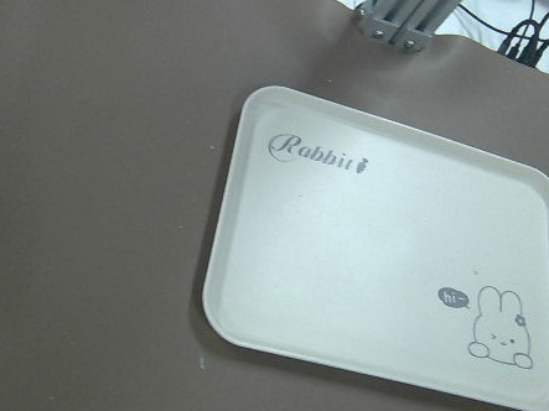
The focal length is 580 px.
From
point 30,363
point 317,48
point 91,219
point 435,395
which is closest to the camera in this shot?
point 30,363

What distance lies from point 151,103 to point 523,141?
0.354 m

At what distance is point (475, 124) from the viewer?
1.830 ft

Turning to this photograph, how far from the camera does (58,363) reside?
35.4 centimetres

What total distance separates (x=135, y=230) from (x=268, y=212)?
103mm

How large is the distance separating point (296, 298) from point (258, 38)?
23.6 cm

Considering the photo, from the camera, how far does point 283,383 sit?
396 mm

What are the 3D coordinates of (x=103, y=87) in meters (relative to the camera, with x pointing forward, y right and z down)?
(0.445, -0.132, -0.092)

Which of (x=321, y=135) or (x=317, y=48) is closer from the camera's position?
(x=321, y=135)

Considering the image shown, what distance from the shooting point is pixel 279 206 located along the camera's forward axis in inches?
17.79

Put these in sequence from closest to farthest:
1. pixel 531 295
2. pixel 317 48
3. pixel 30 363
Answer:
pixel 30 363 < pixel 531 295 < pixel 317 48

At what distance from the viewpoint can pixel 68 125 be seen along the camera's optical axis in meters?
0.423

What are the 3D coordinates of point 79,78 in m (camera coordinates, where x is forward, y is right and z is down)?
(0.442, -0.150, -0.098)

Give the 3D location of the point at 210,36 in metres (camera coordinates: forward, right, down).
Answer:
(0.500, -0.055, -0.144)

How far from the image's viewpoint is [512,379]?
457 millimetres

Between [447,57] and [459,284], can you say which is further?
[447,57]

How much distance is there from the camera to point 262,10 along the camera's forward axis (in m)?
0.529

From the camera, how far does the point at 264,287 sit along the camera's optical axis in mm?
419

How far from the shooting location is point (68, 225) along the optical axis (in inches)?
15.43

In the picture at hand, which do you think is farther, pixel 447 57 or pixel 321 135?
pixel 447 57

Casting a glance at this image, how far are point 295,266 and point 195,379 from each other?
0.373 ft

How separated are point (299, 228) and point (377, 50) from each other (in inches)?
8.17

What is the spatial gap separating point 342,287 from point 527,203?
0.693ft
